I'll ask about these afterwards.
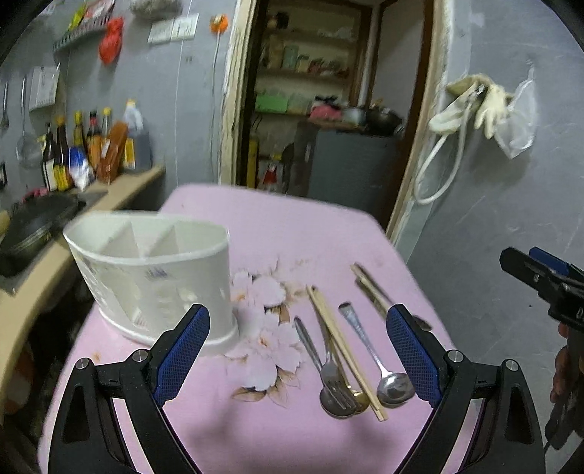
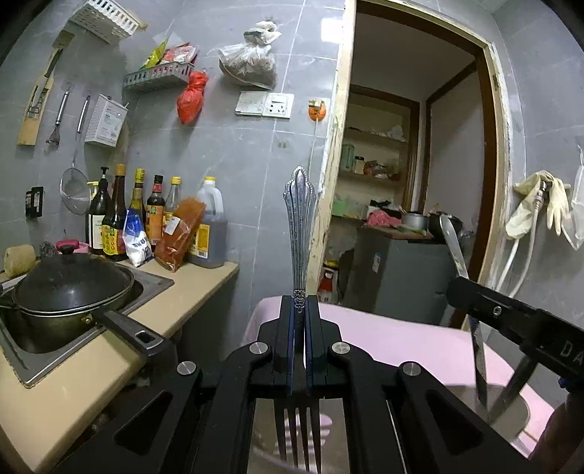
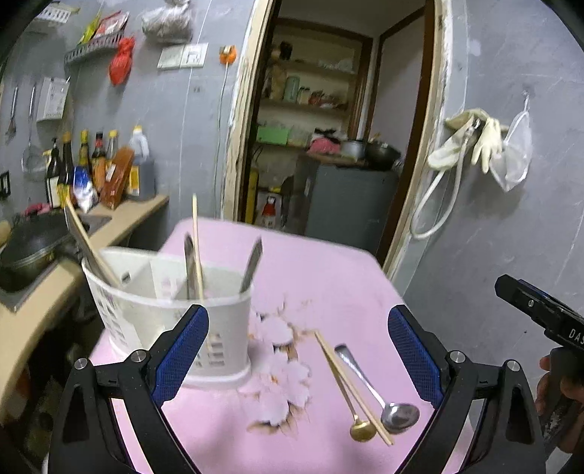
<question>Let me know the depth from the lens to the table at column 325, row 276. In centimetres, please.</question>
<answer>about 44 cm</answer>
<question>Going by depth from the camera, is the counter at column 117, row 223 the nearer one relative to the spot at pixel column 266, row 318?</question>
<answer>no</answer>
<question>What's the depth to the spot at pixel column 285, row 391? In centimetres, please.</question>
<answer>about 22 cm</answer>
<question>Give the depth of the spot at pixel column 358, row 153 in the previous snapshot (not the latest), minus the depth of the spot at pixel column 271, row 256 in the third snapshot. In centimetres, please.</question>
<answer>143 cm</answer>
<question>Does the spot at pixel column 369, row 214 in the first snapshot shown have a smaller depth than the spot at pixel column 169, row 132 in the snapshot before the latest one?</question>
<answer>no</answer>
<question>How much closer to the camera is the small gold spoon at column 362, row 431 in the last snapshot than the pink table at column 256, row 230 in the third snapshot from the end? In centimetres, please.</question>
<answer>24 cm</answer>
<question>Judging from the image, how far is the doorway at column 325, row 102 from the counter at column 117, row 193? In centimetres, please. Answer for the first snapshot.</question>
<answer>about 173 cm</answer>
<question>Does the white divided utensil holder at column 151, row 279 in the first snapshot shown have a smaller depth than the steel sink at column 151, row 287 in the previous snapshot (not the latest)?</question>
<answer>yes</answer>
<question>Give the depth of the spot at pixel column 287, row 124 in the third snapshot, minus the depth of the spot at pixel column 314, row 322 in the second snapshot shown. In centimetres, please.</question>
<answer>179 cm</answer>
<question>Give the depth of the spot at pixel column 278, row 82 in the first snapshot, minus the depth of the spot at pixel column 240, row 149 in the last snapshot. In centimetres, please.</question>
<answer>93 cm</answer>
